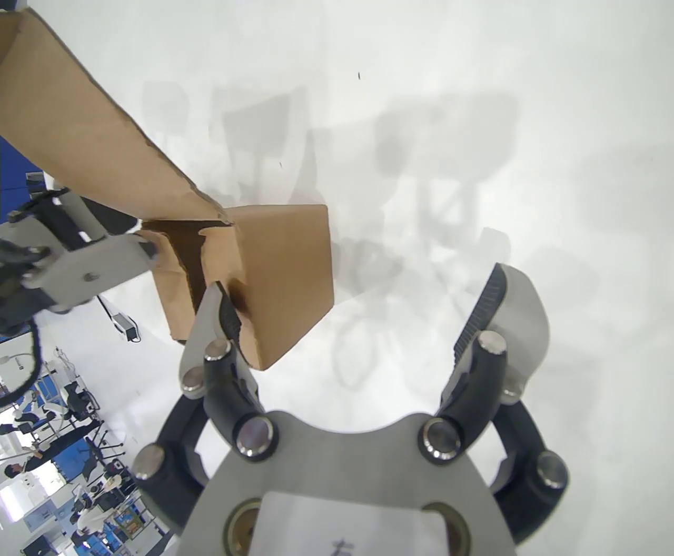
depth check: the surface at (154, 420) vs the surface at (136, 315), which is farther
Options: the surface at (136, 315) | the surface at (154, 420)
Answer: the surface at (154, 420)
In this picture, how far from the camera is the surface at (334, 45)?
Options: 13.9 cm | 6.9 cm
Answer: 13.9 cm
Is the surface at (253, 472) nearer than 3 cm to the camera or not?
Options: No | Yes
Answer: No
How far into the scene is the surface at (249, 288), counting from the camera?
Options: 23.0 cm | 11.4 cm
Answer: 11.4 cm
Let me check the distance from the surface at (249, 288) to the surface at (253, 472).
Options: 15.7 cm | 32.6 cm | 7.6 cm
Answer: 7.6 cm
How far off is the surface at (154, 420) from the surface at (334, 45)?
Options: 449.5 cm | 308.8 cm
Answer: 308.8 cm
